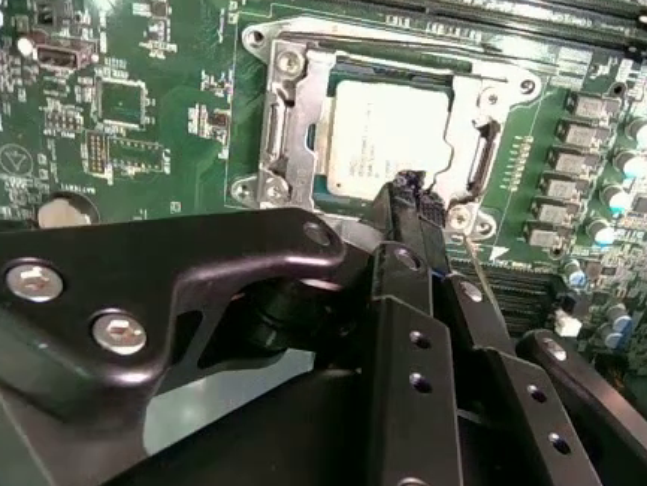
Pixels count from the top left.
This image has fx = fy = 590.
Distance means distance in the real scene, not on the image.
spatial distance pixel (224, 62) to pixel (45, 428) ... 16 cm
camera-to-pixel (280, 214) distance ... 11 cm
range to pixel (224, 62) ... 20 cm
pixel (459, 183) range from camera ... 21 cm
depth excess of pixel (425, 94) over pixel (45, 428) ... 13 cm
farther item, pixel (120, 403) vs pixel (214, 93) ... pixel (214, 93)
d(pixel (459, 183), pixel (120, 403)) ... 17 cm
